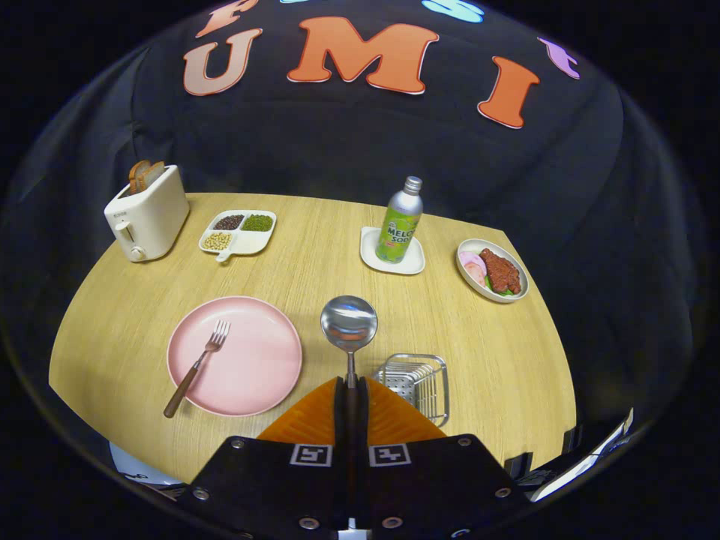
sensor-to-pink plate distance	0.282 meters.
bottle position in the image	(400, 222)
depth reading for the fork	0.247 meters.
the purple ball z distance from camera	Not in this picture.
